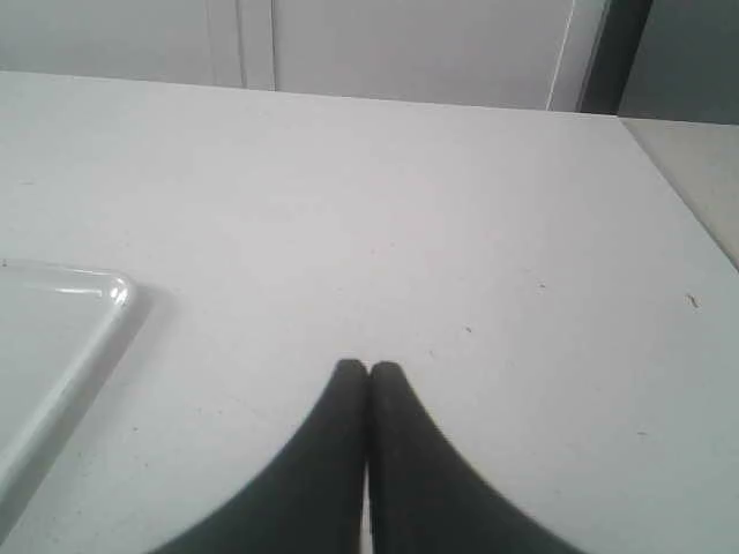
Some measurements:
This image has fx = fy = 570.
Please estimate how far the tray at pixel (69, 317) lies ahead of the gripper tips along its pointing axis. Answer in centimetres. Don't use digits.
twenty-three centimetres
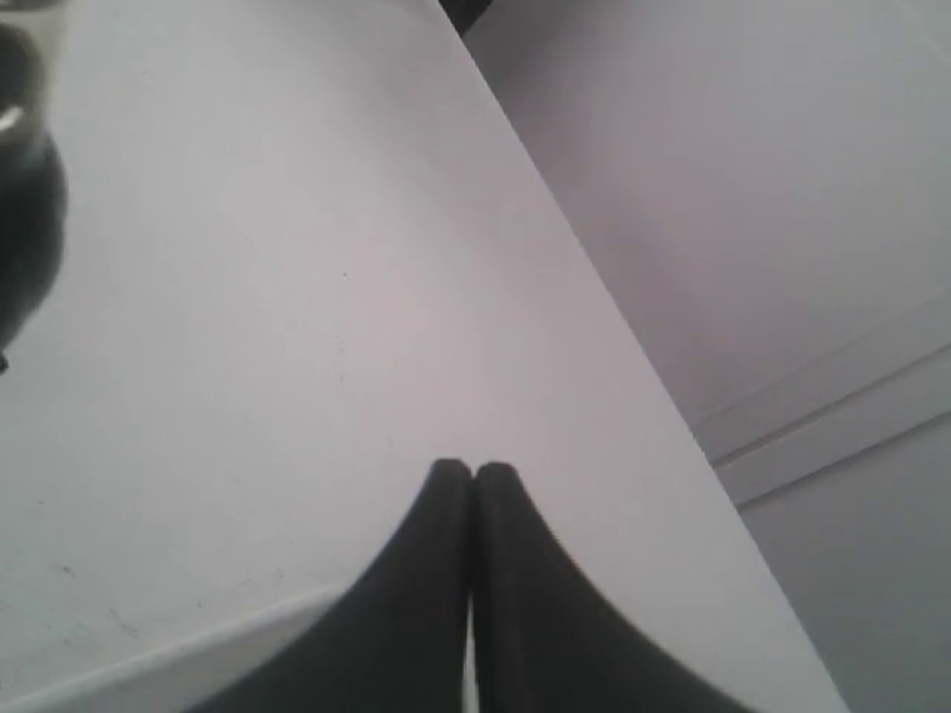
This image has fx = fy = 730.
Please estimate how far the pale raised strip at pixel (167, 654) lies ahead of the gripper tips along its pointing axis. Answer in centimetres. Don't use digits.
ten centimetres
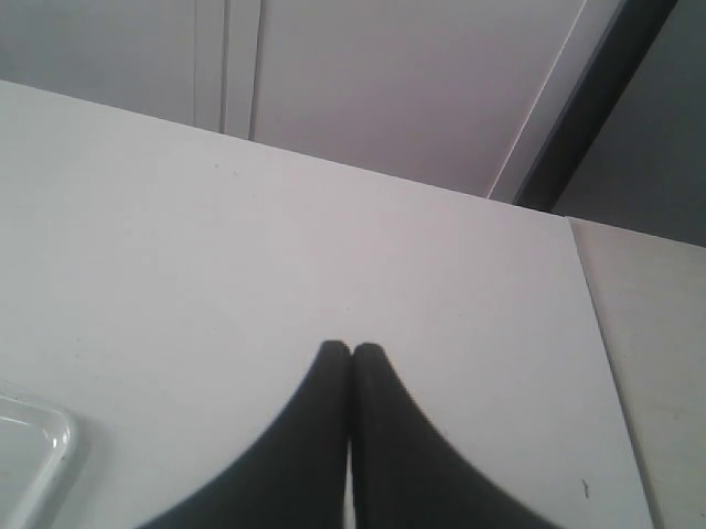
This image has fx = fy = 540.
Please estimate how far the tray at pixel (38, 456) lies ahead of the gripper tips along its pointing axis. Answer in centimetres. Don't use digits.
twenty centimetres
